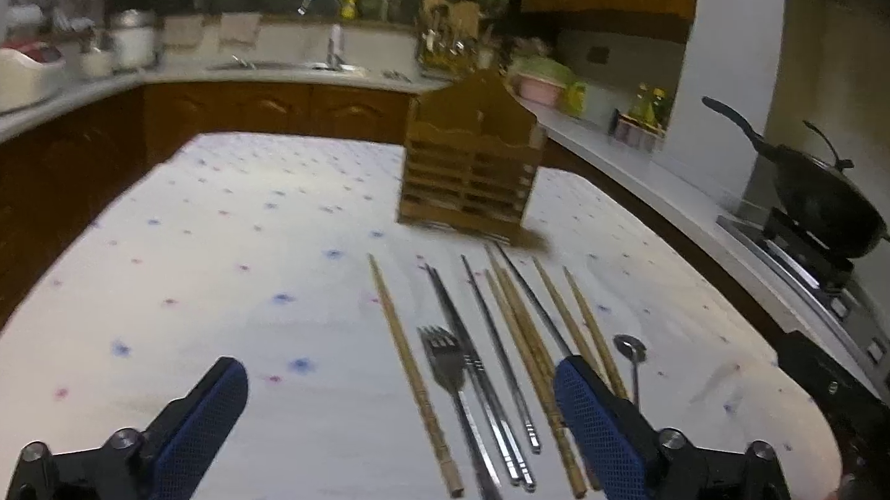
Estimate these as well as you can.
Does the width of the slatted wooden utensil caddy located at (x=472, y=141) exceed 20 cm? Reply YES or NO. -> NO.
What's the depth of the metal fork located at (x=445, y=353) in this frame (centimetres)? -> Roughly 26 cm.
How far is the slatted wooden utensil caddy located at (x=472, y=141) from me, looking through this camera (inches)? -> Depth: 15 in.
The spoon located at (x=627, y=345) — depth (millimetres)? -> The depth is 291 mm.
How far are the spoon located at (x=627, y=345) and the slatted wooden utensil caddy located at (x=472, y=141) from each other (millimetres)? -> Looks like 250 mm.
